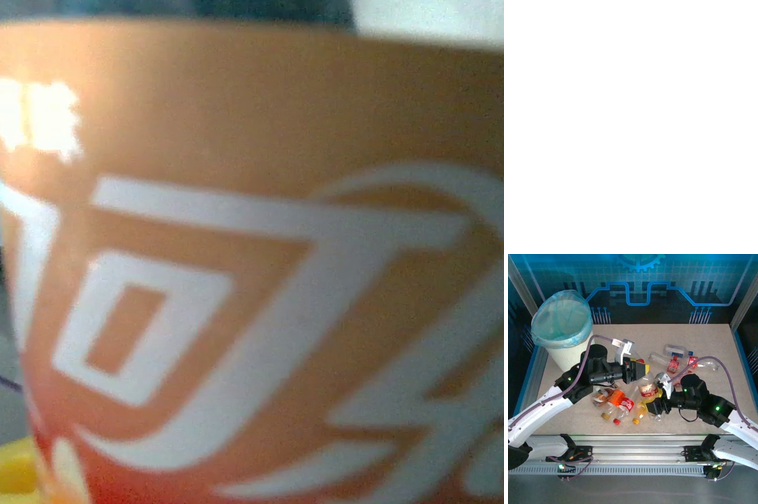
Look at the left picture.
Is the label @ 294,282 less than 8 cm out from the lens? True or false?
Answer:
true
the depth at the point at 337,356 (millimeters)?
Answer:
roughly 49 mm
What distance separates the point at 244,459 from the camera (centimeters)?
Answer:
roughly 5.1 cm
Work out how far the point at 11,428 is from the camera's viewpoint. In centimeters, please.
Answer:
roughly 47.9 cm
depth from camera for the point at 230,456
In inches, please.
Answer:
roughly 2.0 in
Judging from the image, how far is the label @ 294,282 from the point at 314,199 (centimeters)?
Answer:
roughly 0.9 cm
